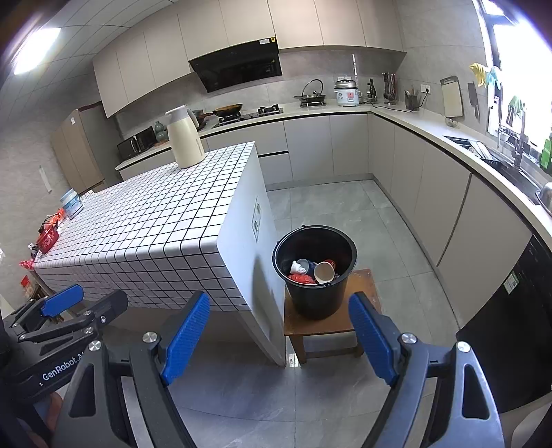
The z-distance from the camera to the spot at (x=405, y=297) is 110.0 centimeters.
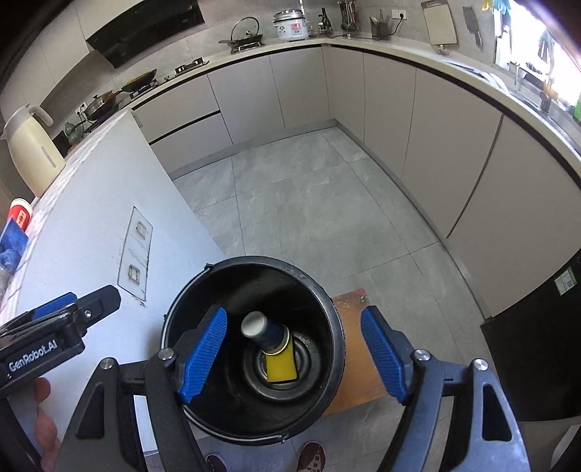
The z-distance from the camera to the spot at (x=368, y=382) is 38.6 centimeters.
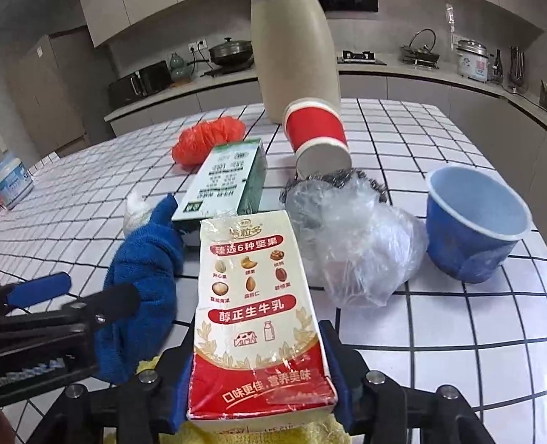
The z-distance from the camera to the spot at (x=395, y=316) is 13.7 centimeters.
